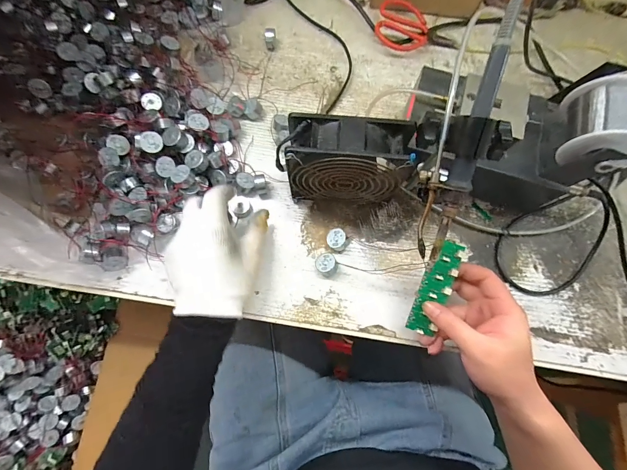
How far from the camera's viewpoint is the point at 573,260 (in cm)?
36.2

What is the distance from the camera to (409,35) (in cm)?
44.2

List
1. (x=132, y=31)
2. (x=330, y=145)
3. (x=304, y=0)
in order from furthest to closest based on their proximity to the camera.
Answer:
1. (x=304, y=0)
2. (x=132, y=31)
3. (x=330, y=145)

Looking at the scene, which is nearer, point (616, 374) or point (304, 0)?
point (616, 374)

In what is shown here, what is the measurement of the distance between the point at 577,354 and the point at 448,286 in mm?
177

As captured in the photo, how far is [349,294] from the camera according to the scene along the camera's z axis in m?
0.353

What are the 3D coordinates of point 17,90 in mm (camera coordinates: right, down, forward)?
(-377, -184, 385)

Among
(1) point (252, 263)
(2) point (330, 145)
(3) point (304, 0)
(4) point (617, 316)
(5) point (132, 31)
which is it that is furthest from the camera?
(3) point (304, 0)

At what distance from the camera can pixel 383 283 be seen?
0.354m

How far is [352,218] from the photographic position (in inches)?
14.83

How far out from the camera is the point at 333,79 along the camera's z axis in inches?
16.83

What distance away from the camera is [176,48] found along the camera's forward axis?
41.8 centimetres

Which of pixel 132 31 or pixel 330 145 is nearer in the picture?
pixel 330 145

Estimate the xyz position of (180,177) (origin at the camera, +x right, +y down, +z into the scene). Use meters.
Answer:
(-0.148, -0.064, 0.336)

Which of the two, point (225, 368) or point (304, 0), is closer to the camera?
point (225, 368)

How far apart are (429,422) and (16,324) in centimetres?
60.2

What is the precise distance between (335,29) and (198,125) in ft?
0.861

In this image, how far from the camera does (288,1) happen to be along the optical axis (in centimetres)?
45.9

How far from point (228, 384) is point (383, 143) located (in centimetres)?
35.7

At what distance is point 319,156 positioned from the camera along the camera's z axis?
27.8 cm

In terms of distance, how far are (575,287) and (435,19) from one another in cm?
41.9

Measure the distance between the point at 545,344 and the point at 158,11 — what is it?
0.655 meters

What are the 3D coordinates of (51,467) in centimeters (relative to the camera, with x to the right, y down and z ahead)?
(-40.1, 35.6, 46.3)
